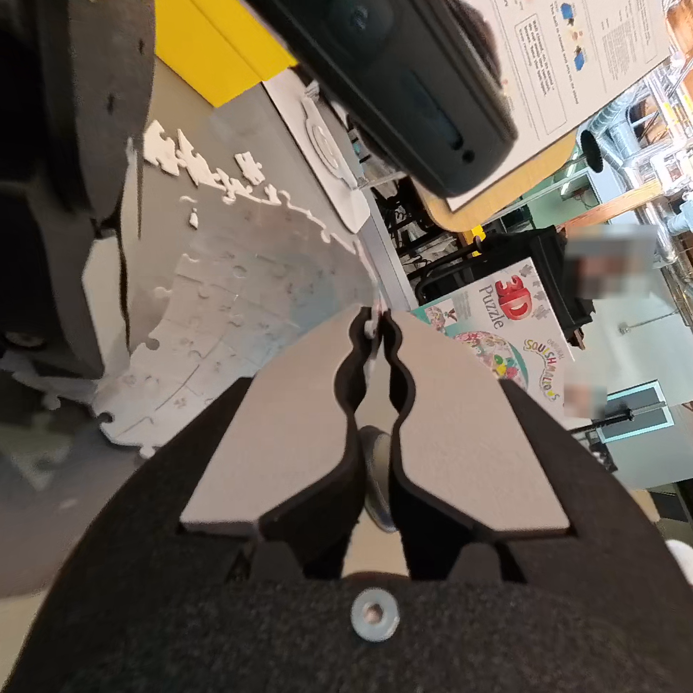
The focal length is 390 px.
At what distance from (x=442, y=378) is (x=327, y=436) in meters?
0.032

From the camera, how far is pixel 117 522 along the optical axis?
0.067 metres

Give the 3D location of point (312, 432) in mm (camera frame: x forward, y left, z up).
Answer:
(80, 6, -17)

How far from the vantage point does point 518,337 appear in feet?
1.472

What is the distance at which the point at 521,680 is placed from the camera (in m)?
0.043

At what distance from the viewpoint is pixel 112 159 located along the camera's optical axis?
8.5 cm

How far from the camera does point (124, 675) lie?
0.046 metres

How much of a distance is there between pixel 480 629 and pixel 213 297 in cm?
17.4

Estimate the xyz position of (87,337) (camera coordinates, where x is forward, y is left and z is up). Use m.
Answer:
(0.101, 0.062, 0.002)

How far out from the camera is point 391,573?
0.286m

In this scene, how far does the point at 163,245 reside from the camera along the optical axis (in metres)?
0.233

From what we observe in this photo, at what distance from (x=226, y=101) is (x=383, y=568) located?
1.377 ft

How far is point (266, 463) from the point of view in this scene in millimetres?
74

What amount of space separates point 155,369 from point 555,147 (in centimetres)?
54.8

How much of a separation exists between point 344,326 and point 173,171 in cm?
21.3

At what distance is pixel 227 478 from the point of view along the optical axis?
7.2 centimetres

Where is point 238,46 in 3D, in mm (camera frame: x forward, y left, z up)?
(295, 78, 221)

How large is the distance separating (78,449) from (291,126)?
444 mm
